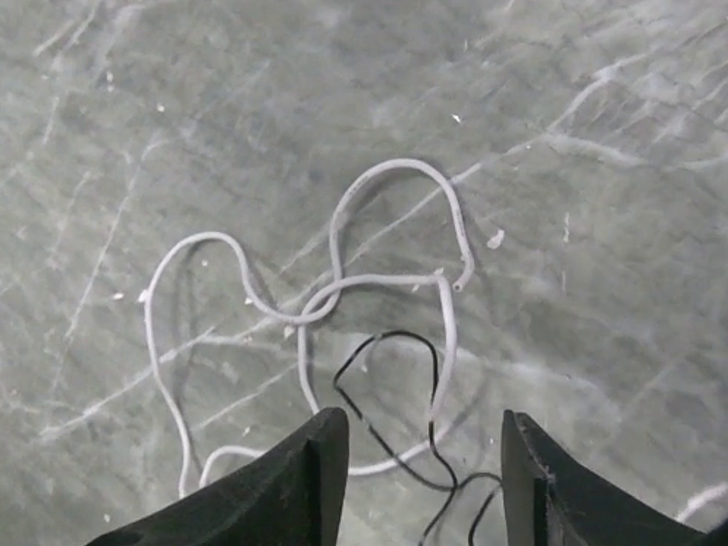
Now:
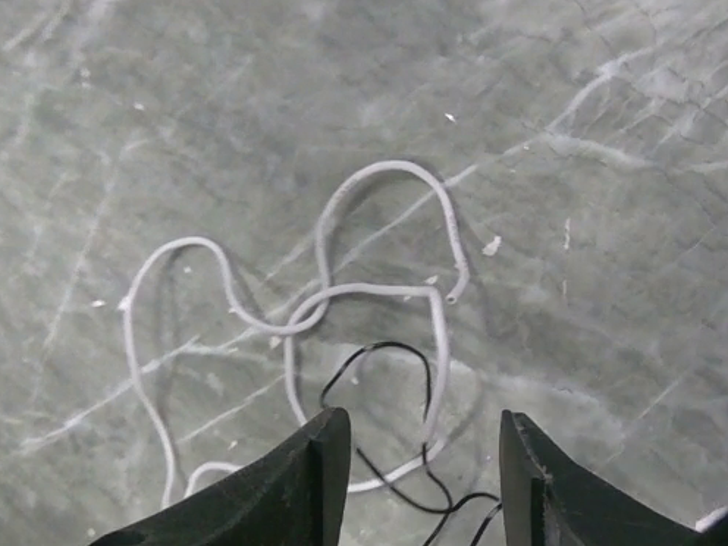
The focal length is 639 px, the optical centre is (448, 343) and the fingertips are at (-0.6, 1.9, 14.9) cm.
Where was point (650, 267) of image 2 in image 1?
[645, 259]
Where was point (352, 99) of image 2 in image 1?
[365, 101]
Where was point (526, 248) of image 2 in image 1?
[528, 242]
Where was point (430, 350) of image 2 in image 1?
[437, 338]
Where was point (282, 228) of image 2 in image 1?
[296, 223]
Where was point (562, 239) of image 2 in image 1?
[562, 233]
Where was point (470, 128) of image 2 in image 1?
[475, 128]
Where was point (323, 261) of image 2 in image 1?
[335, 255]
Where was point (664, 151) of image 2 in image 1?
[657, 150]
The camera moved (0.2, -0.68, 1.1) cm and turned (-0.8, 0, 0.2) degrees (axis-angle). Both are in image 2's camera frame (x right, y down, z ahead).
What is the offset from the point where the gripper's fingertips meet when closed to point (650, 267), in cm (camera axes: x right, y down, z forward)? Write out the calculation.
In image 1: (645, 259)
Lens distortion: small
Without the rotation = (645, 259) rotated by (0.8, 0, -0.2) degrees = (645, 249)
Shift in y = 249 - 267 = -18 px
Pixels from centre = 249 - 343 = -94 px
Depth = (focal length * move down - pixels from centre * move ahead) / shift = (639 * (-0.68) - (-94) * 1.1) / (-18) = (-434.52 - (-103.4)) / (-18) = -331.12 / (-18) = 18.4 cm
Right of the camera = (x - centre x) * depth / focal length = (650 - 448) * 18.4 / 639 = 5.8 cm
Down from the camera = (y - centre y) * depth / focal length = (267 - 343) * 18.4 / 639 = -2.2 cm
Offset = (right, down, depth) - fingertips = (5.8, -2.2, 18.4) - (-0.6, 1.9, 14.9) = (6.4, -4.1, 3.5) cm
Is that point where the fingertips would close? no
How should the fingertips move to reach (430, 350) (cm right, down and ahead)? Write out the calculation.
In image 1: (437, 338)
Lens distortion: small
Without the rotation = (437, 338) rotated by (0.8, 0, -0.2) degrees = (437, 329)
Shift in y = 329 - 350 = -21 px
Pixels from centre = 329 - 343 = -14 px
Depth = (focal length * move down - pixels from centre * move ahead) / shift = (639 * (-0.68) - (-14) * 1.1) / (-21) = (-434.52 - (-15.4)) / (-21) = -419.12 / (-21) = 20.0 cm
Right of the camera = (x - centre x) * depth / focal length = (430 - 448) * 20.0 / 639 = -0.6 cm
Down from the camera = (y - centre y) * depth / focal length = (350 - 343) * 20.0 / 639 = 0.2 cm
Offset = (right, down, depth) - fingertips = (-0.6, 0.2, 20.0) - (-0.6, 1.9, 14.9) = (0.0, -1.7, 5.1) cm
Is that point where the fingertips would close? no
